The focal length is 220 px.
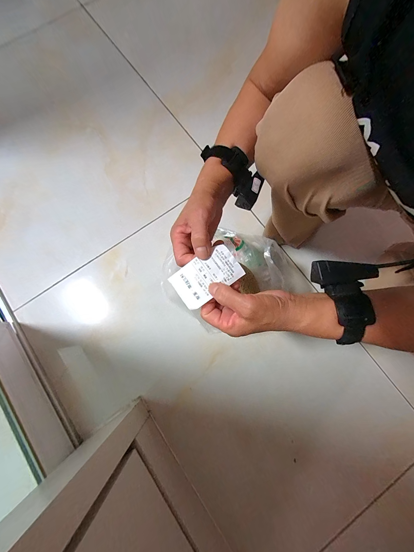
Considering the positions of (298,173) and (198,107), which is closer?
(298,173)

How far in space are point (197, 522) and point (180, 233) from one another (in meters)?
0.600

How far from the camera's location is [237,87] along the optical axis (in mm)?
740

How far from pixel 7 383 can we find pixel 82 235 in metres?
0.367

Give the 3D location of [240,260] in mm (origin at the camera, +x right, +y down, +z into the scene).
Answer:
(81, -37, 538)

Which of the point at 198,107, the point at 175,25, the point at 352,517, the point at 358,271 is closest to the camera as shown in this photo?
the point at 358,271

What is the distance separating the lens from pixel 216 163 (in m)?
0.328

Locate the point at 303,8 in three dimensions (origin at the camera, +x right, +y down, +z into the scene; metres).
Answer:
(0.086, -0.238, 0.198)

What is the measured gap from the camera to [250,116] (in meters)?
0.320

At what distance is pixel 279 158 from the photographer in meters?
0.232

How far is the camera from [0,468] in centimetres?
36.3

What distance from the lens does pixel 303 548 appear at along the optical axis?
0.447m

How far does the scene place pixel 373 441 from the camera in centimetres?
49.8

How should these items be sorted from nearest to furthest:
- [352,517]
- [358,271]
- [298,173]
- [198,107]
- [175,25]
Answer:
1. [298,173]
2. [358,271]
3. [352,517]
4. [198,107]
5. [175,25]

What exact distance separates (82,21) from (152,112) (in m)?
0.434

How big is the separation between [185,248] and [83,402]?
44.4 centimetres

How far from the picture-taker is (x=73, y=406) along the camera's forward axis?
0.500 metres

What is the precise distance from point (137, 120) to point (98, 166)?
0.186 m

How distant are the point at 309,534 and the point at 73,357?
62.2 cm

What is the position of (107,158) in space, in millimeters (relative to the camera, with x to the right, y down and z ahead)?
(-275, -326, 615)

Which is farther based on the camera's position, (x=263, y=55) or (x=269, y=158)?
(x=263, y=55)

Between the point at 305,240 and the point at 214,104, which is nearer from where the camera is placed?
the point at 305,240

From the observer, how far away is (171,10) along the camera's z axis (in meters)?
0.941
